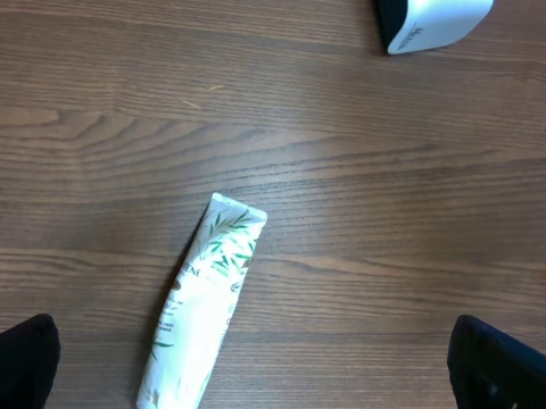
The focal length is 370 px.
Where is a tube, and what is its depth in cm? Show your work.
Pixel: (199, 307)
Opposite edges: (168, 297), (230, 320)
Apparent span = √((230 - 168)² + (320 - 297)²) = 66 px
Physical span ≈ 5.4 cm
Depth = focal length × physical span / apparent span = 370 × 5.4 / 66 = 30.3 cm
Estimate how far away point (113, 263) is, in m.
0.324
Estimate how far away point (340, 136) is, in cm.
36.5
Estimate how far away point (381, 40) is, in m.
0.378
